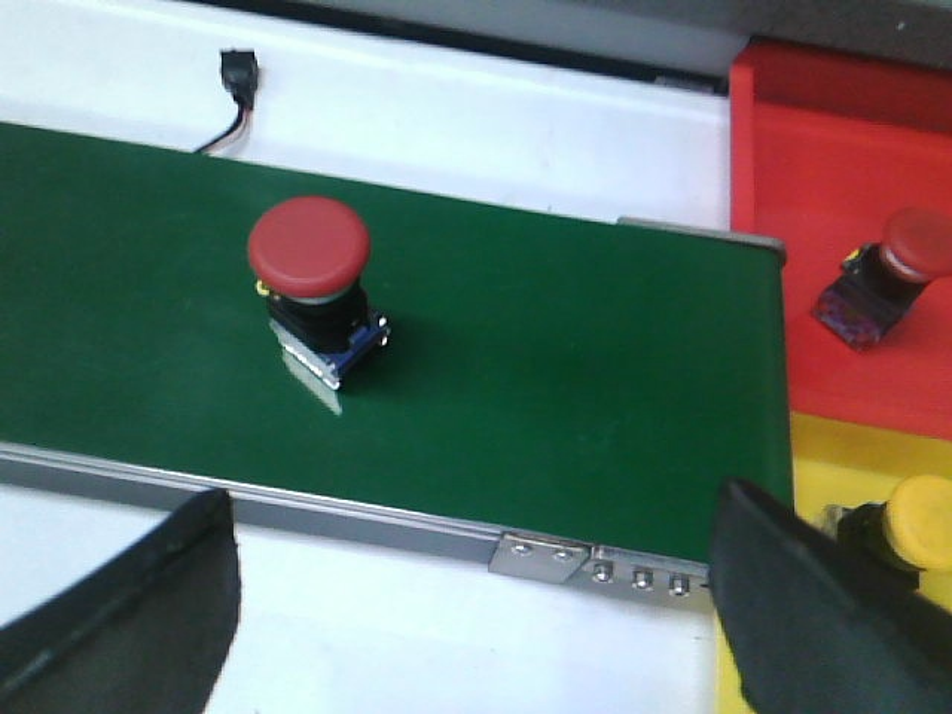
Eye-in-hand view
Q1. If fog creeps into the image from the top edge, which of the red button at pixel (308, 246) or the yellow button at pixel (917, 524) is swallowed first? Format: JSON
A1. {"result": "the red button"}

Q2. Suppose the picture is drawn on a screen starting at its top row. Which shows up first, the red button at pixel (308, 246) or the yellow button at pixel (917, 524)? Format: JSON
A2. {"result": "the red button"}

Q3. If this image had been mistakenly mirrored left-to-right, on which side of the yellow button at pixel (917, 524) would the red button at pixel (308, 246) appear, right or left? Format: JSON
A3. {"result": "right"}

Q4. Seen from the camera, does reaching the yellow button at pixel (917, 524) from its right put the hand between the red button at pixel (308, 246) and the yellow button at pixel (917, 524)? Format: JSON
A4. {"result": "no"}

